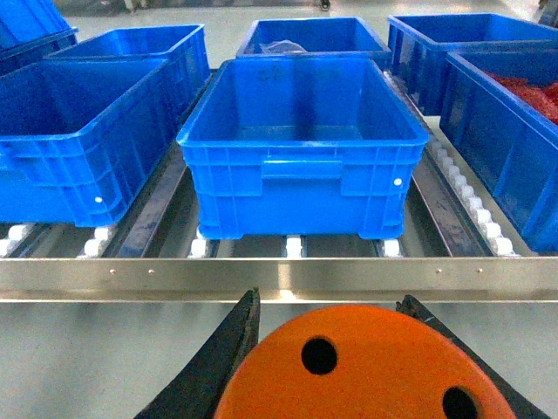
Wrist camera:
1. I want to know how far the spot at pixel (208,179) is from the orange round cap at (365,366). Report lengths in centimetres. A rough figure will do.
~43 centimetres
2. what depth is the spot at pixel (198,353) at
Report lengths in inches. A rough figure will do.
~3 inches
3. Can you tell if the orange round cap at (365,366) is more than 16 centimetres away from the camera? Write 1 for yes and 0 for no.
0
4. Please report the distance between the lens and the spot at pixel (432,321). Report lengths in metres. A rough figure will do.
~0.09 metres
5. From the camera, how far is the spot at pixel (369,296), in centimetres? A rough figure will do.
~52 centimetres
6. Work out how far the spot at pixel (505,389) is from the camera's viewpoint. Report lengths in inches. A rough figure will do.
~3 inches
